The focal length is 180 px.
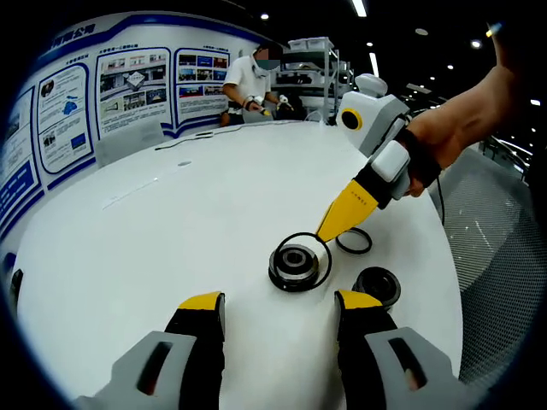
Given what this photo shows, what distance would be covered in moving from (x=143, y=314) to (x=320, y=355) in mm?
146

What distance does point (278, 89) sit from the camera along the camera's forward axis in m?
2.238

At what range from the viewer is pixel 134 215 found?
22.8 cm

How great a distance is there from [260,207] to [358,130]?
0.540 ft

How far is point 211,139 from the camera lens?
74.3cm

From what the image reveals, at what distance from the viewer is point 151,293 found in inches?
4.88

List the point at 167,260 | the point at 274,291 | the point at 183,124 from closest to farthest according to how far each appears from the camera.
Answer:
the point at 274,291
the point at 167,260
the point at 183,124

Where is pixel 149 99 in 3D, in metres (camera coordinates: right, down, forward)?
(-1.437, -1.247, 1.376)

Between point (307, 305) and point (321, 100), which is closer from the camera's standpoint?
point (307, 305)

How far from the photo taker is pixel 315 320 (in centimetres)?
11.6

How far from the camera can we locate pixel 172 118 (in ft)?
5.758

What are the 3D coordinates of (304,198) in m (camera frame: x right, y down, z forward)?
(0.043, -0.017, 0.278)

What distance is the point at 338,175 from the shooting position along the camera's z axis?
0.368 m

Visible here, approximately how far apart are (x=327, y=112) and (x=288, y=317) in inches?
96.10

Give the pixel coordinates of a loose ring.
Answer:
[354,243]

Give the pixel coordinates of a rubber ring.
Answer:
(300, 235)

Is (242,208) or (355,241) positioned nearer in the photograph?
(355,241)

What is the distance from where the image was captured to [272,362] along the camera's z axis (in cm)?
8.8

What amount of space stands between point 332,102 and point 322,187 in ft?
9.543
